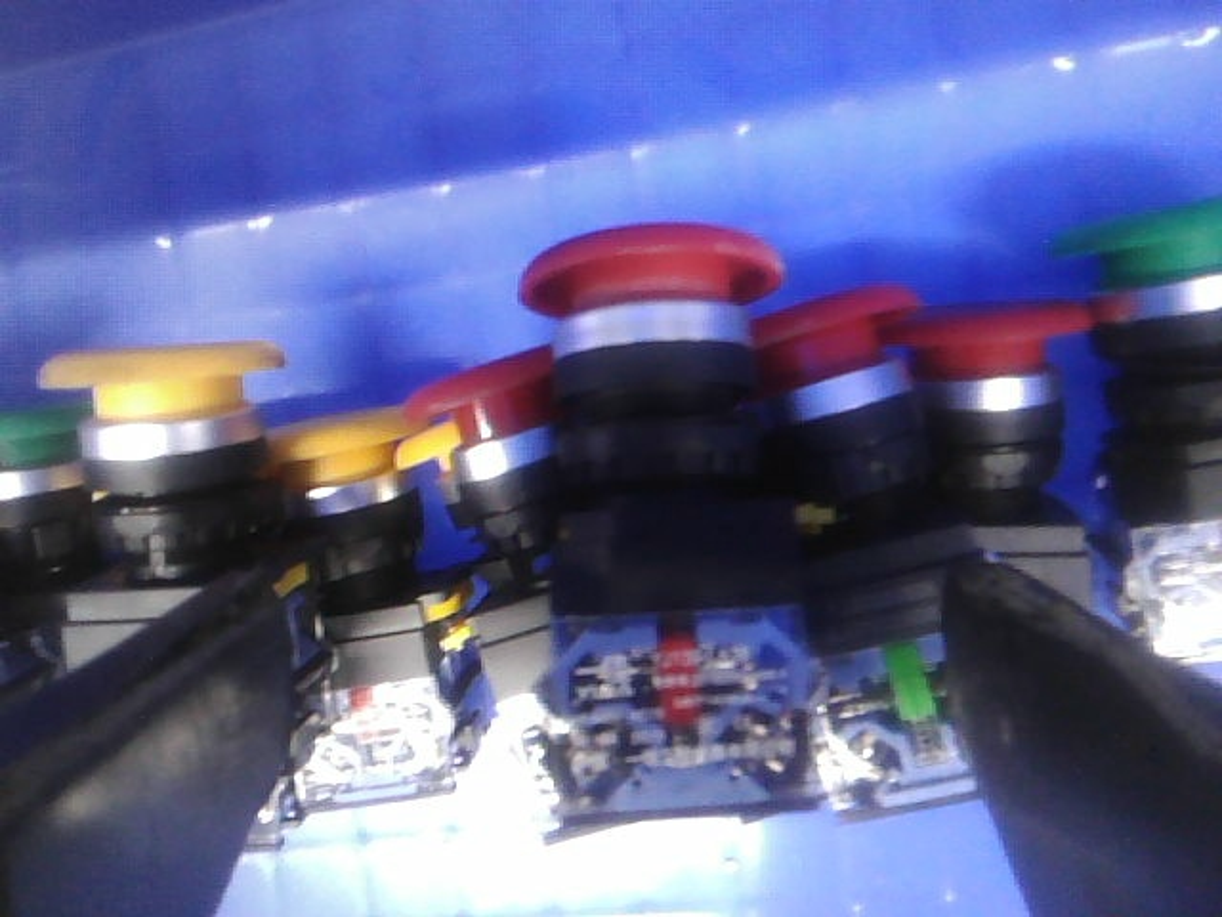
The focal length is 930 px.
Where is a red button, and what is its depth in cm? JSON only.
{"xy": [638, 262], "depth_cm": 12.5}
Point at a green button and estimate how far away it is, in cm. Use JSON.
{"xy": [1165, 247], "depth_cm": 15.5}
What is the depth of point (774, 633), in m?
0.12
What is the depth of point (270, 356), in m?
0.16
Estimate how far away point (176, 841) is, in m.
0.08
